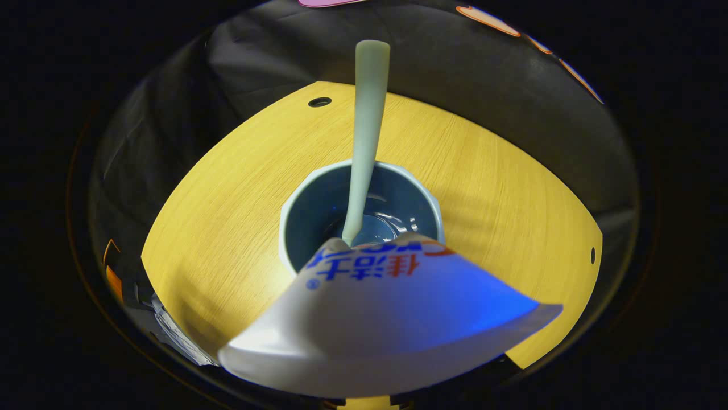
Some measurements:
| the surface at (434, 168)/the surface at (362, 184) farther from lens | surface at (434, 168) |
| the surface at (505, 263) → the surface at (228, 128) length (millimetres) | 945 |
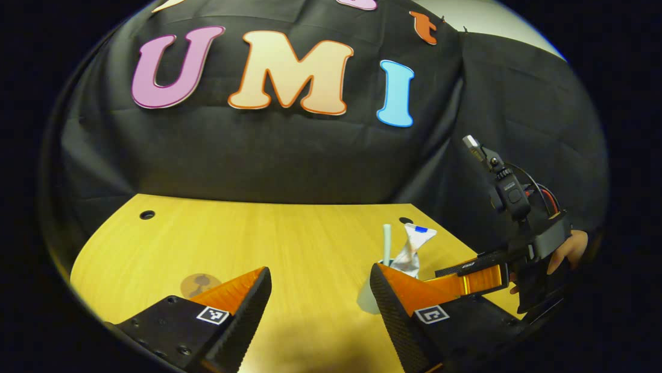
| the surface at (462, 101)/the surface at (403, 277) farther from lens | surface at (462, 101) |
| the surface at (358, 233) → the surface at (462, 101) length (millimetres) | 866 |
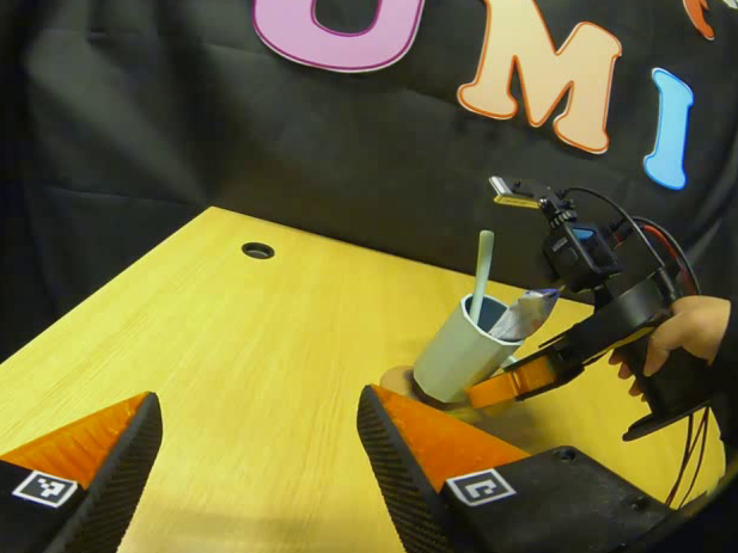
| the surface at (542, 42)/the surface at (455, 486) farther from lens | surface at (542, 42) |
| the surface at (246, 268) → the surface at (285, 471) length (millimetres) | 343 |
